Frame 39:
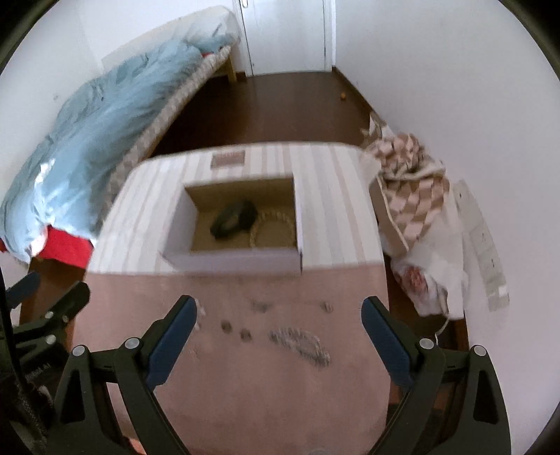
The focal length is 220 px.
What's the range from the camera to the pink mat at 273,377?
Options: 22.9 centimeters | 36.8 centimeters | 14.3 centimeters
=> 22.9 centimeters
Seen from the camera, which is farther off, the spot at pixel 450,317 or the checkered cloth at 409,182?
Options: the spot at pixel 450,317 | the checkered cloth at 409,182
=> the checkered cloth at 409,182
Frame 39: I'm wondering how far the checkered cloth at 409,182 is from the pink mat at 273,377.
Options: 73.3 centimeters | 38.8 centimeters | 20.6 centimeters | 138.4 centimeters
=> 73.3 centimeters
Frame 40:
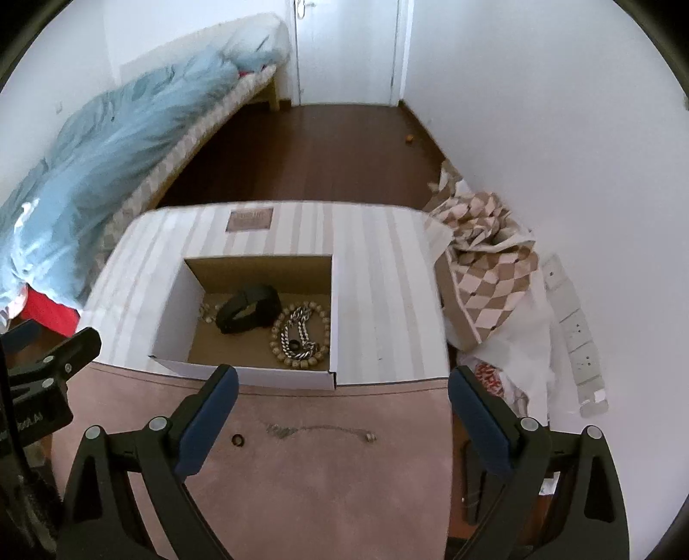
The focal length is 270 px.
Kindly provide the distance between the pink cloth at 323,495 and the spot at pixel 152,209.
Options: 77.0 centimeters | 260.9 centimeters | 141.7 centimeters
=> 77.0 centimeters
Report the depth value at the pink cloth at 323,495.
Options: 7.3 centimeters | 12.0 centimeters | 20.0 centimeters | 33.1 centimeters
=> 20.0 centimeters
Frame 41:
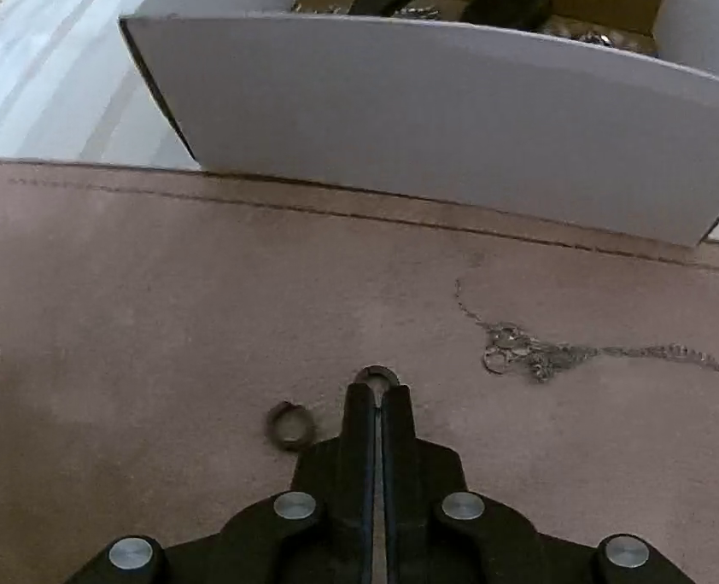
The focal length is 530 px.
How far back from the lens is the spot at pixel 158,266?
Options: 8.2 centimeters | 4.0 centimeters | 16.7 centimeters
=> 16.7 centimeters
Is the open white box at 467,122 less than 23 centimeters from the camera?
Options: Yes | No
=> Yes
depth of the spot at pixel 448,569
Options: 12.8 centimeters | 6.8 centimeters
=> 6.8 centimeters
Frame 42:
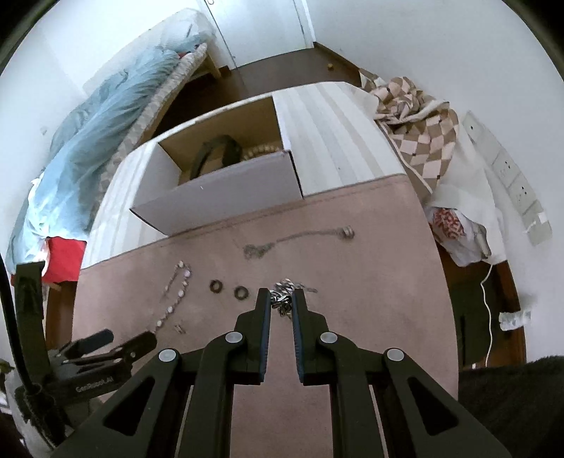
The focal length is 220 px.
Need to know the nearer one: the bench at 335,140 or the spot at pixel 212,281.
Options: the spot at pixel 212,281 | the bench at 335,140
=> the spot at pixel 212,281
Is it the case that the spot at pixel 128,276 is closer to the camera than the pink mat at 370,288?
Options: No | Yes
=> No
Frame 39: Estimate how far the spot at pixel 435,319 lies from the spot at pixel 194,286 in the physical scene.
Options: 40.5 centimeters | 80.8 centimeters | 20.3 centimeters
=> 80.8 centimeters
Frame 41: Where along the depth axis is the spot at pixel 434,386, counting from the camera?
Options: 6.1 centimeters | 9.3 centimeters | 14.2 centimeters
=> 14.2 centimeters
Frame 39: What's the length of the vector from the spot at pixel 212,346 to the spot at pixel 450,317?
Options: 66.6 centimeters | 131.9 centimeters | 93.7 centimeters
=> 66.6 centimeters
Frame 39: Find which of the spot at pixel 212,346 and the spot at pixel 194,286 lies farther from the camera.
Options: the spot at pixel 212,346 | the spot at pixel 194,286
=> the spot at pixel 194,286
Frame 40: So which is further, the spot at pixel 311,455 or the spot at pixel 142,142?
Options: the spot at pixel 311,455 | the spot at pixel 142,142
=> the spot at pixel 142,142
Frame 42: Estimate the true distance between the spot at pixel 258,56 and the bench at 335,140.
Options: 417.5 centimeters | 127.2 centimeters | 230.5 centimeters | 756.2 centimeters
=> 230.5 centimeters
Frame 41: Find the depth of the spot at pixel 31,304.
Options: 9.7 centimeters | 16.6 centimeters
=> 16.6 centimeters
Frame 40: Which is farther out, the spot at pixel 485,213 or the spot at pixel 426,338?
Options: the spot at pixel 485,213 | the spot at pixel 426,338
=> the spot at pixel 485,213
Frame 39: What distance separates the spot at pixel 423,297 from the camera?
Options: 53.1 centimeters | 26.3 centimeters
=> 53.1 centimeters
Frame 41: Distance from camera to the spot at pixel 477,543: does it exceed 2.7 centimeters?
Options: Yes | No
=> Yes
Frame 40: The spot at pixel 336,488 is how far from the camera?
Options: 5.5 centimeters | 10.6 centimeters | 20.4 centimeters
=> 20.4 centimeters
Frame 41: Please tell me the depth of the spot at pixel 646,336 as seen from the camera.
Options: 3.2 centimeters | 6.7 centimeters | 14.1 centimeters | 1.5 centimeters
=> 14.1 centimeters
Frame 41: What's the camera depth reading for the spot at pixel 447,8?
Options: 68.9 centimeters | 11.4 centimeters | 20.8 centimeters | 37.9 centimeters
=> 20.8 centimeters
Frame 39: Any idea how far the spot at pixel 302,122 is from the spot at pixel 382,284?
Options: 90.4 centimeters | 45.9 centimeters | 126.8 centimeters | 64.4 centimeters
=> 126.8 centimeters
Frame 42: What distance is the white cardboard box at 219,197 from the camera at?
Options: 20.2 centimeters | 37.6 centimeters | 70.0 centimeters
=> 20.2 centimeters
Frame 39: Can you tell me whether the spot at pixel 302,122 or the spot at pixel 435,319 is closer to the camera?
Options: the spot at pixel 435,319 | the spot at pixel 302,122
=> the spot at pixel 435,319
